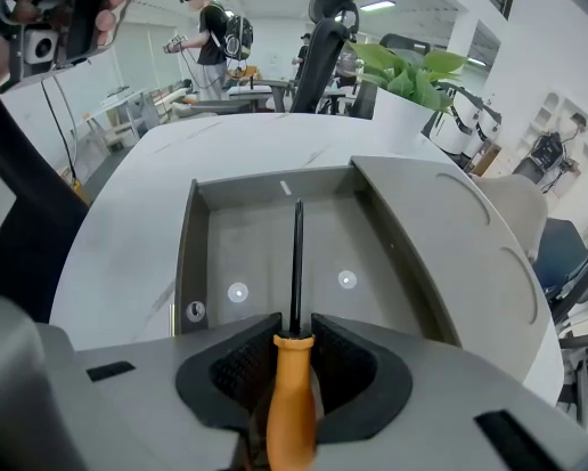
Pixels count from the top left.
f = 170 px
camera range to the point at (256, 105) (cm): 189.4
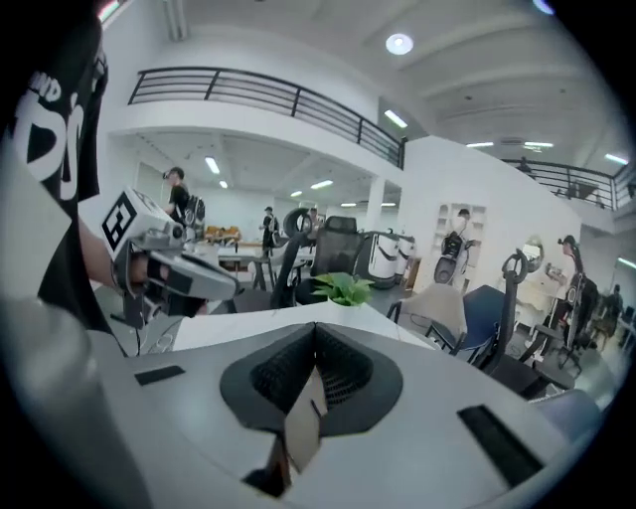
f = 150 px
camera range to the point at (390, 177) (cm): 320.4
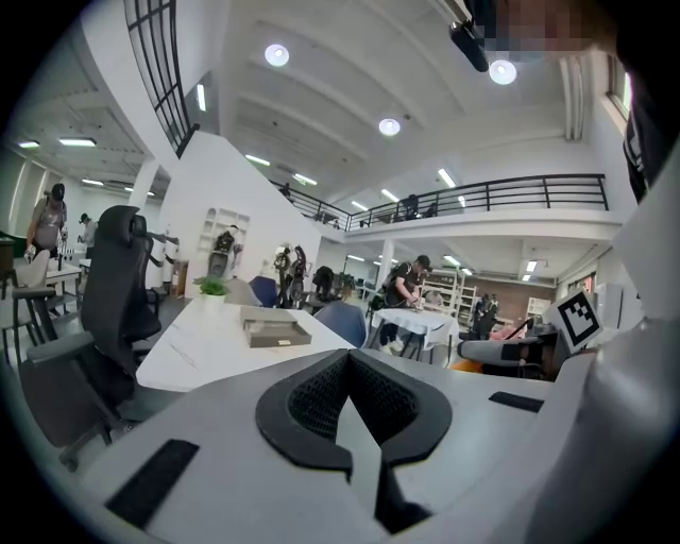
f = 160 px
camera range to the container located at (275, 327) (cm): 64.5
